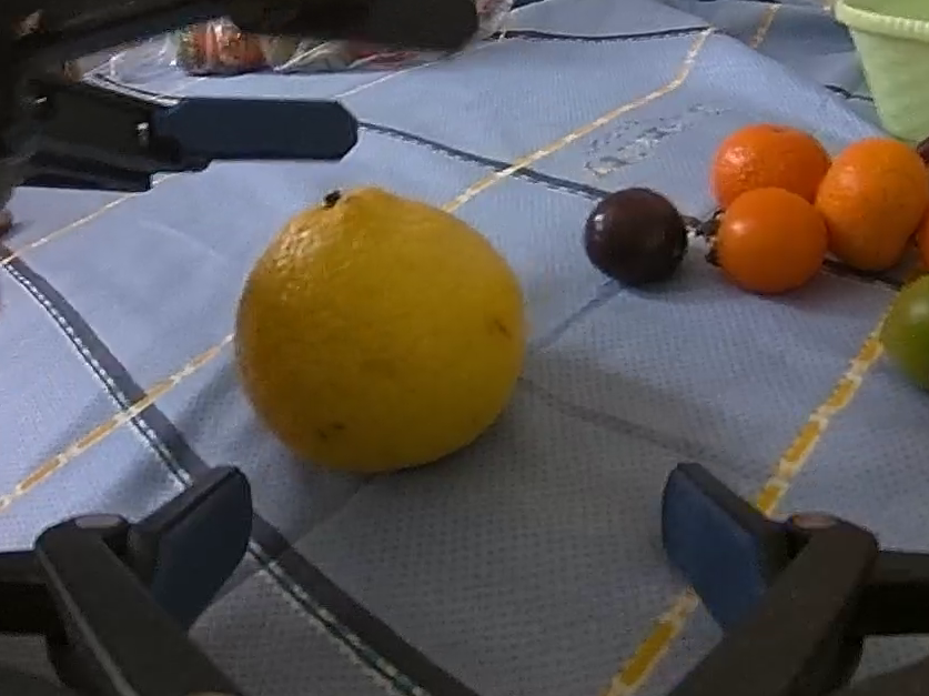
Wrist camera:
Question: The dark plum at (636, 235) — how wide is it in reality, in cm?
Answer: 2.9 centimeters.

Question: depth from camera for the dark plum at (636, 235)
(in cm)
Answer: 22.9 centimeters.

